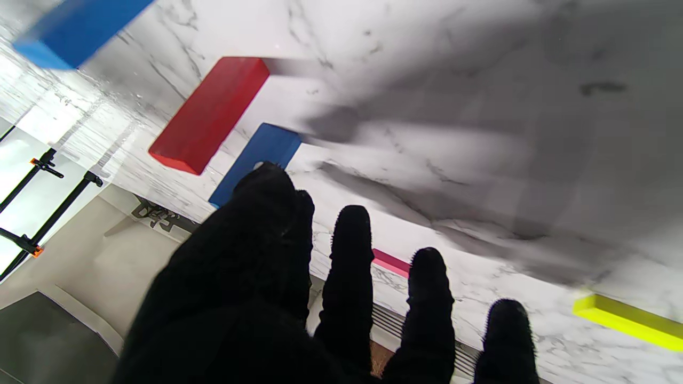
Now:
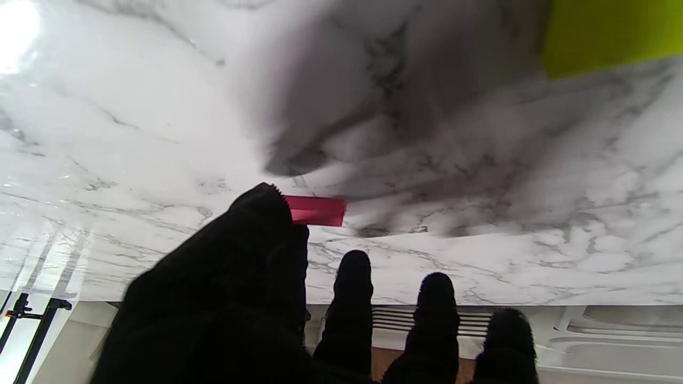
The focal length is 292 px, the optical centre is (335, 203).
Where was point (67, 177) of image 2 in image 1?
hidden
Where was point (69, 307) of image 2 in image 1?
[100, 184]
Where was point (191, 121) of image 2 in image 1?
[392, 228]
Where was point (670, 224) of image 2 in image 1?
[601, 365]
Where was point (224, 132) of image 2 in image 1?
[403, 237]
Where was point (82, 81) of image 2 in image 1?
[361, 201]
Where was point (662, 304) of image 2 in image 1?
out of view
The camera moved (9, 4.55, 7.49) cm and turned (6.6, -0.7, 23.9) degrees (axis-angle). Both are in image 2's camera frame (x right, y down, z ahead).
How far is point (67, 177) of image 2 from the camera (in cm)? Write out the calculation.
In image 1: hidden, so can't triangulate
Depth ≈ 13.7 cm
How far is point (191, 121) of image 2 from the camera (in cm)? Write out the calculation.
In image 1: (392, 228)
Lens distortion: small
Without the rotation = (392, 228) rotated by (-6.6, 0.7, -23.9) degrees = (409, 235)
Shift in x = 409 - 191 = 218 px
Pixels from centre = 409 - 335 = 74 px
Depth = (focal length * move right - pixels from centre * move ahead) / shift = (292 * 9 - 74 * 7.49) / 218 = (2628 - 554.26) / 218 = 2073.74 / 218 = 9.5 cm
